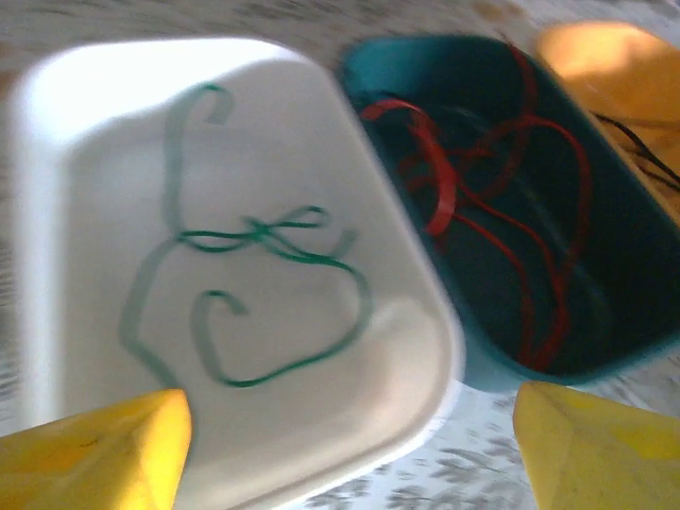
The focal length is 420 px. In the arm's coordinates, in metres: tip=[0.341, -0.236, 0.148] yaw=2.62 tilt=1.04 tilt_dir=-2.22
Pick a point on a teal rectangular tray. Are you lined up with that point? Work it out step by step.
Teal rectangular tray: at (638, 320)
Spot straight below the gripper: (293, 468)
Gap right in the image ≈ 0.203 m
Gap up in the image ≈ 0.081 m
Image right, in the arm's axes = (cos(yaw), sin(yaw)) = (cos(2.62), sin(2.62)) = (-0.867, 0.498)
Image up, in the arm's axes = (-sin(yaw), cos(yaw)) = (-0.498, -0.867)
Move = gap right × image right + gap up × image up = 0.203 × (-0.867, 0.498) + 0.081 × (-0.498, -0.867) = (-0.216, 0.031) m
Goal = tip + move = (0.341, -0.236) + (-0.216, 0.031) = (0.125, -0.205) m
Length of the move = √((-0.216)² + 0.031²) = 0.218 m
Lined up (within 0.02 m)? 0.218 ≥ 0.02, so no
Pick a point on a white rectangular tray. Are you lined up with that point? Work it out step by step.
White rectangular tray: at (64, 213)
Spot straight below the gripper: (293, 468)
Gap right in the image ≈ -0.139 m
Gap up in the image ≈ 0.126 m
Image right, in the arm's axes = (cos(yaw), sin(yaw)) = (cos(2.62), sin(2.62)) = (-0.867, 0.498)
Image up, in the arm's axes = (-sin(yaw), cos(yaw)) = (-0.498, -0.867)
Move = gap right × image right + gap up × image up = -0.139 × (-0.867, 0.498) + 0.126 × (-0.498, -0.867) = (0.058, -0.178) m
Goal = tip + move = (0.341, -0.236) + (0.058, -0.178) = (0.399, -0.414) m
Length of the move = √(0.058² + (-0.178)²) = 0.187 m
Lined up (within 0.02 m)? 0.187 ≥ 0.02, so no
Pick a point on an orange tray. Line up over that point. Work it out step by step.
Orange tray: at (595, 64)
Spot straight below the gripper: (293, 468)
Gap right in the image ≈ 0.243 m
Gap up in the image ≈ 0.321 m
Image right, in the arm's axes = (cos(yaw), sin(yaw)) = (cos(2.62), sin(2.62)) = (-0.867, 0.498)
Image up, in the arm's axes = (-sin(yaw), cos(yaw)) = (-0.498, -0.867)
Move = gap right × image right + gap up × image up = 0.243 × (-0.867, 0.498) + 0.321 × (-0.498, -0.867) = (-0.371, -0.157) m
Goal = tip + move = (0.341, -0.236) + (-0.371, -0.157) = (-0.030, -0.393) m
Length of the move = √((-0.371)² + (-0.157)²) = 0.403 m
Lined up already (within 0.02 m)? 0.403 ≥ 0.02, so no
